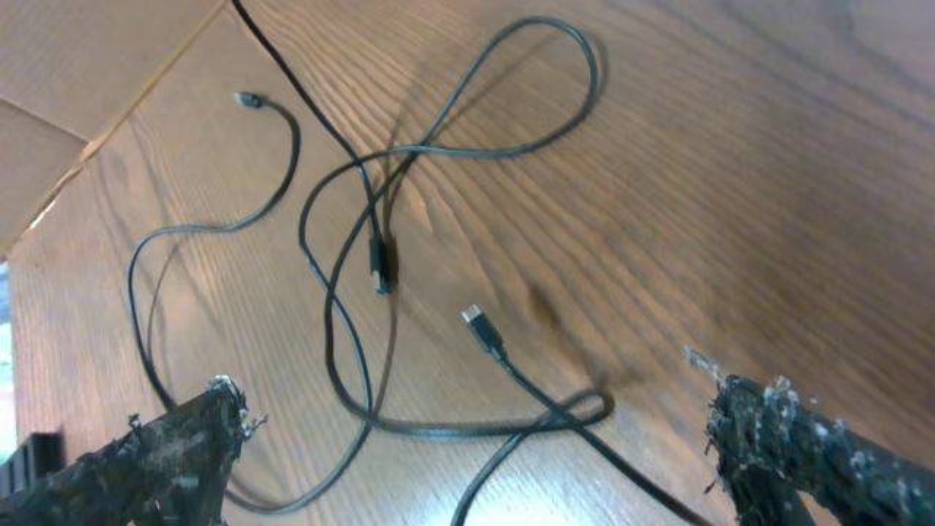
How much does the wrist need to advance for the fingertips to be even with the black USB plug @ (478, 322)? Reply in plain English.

The forward offset of the black USB plug @ (478, 322) from the gripper's fingertips along the gripper's axis is 6.0 inches.

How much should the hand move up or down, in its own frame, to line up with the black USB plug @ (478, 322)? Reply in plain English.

In the end effector's frame, the vertical correction needed to align with the black USB plug @ (478, 322) is 2.7 inches down.

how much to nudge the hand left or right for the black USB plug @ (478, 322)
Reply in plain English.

Measured left/right from the fingertips, the black USB plug @ (478, 322) sits 0.3 inches to the right.

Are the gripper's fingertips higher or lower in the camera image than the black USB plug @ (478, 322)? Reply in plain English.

The gripper's fingertips are lower in the camera image.

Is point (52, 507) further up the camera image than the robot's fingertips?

No.

